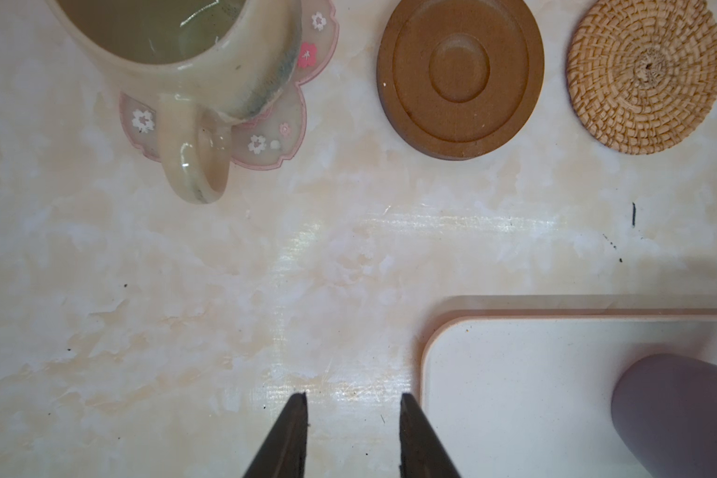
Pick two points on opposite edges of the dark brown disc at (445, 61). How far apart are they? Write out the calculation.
True size ≈ 10.8 cm
Opposite edges: (380, 45), (541, 85)
Size in pixels = √((541 − 380)² + (85 − 45)²) = 166 px
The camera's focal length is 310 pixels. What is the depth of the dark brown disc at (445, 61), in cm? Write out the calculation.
Depth = focal length × true size / size in pixels = 310 × 10.8 / 166 = 20.2 cm
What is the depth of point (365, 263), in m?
0.22
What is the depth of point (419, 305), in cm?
22.5
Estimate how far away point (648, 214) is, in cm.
22.6
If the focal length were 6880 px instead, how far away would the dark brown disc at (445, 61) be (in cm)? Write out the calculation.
Depth = focal length × true size / size in pixels = 6880 × 10.8 / 166 = 447.6 cm
